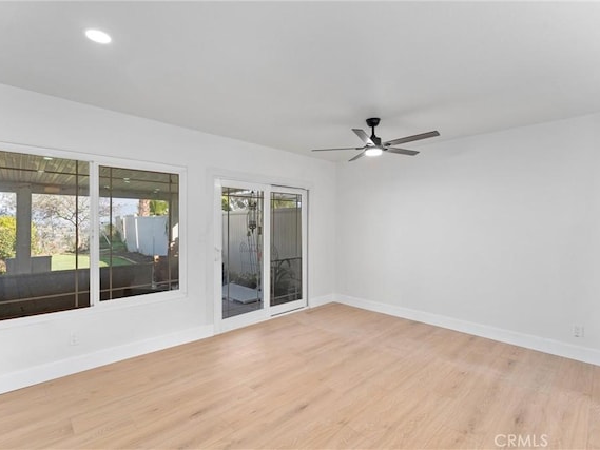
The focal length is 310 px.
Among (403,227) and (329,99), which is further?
(403,227)

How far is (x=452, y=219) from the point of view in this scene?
4.43 meters

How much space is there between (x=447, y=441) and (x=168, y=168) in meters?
3.77

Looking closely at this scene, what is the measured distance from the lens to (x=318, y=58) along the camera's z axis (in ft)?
7.45

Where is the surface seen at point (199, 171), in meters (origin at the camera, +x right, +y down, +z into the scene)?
(-1.30, -0.70, 4.04)

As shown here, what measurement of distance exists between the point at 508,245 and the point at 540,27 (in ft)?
8.99

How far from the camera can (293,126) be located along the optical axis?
12.7 feet

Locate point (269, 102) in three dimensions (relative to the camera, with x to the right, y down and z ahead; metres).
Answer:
(-0.30, -1.21, 3.10)

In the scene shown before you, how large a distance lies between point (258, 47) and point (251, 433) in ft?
8.83

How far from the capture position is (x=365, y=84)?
8.84ft

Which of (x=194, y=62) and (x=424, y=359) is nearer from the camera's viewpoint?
(x=194, y=62)

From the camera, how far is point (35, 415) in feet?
7.90

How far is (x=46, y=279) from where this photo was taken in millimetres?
2994

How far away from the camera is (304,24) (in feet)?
6.19

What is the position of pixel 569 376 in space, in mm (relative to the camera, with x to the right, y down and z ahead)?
(2624, 1476, 3060)

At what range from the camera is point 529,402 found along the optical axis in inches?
103

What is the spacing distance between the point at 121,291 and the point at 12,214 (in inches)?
48.5

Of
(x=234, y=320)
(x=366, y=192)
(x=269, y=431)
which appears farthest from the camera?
(x=366, y=192)

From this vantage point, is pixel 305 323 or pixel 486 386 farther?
pixel 305 323

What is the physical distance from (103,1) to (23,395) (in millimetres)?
3126

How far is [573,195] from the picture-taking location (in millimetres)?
3499

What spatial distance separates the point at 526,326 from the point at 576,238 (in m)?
1.16

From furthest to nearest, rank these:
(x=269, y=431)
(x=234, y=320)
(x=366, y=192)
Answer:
(x=366, y=192) > (x=234, y=320) > (x=269, y=431)
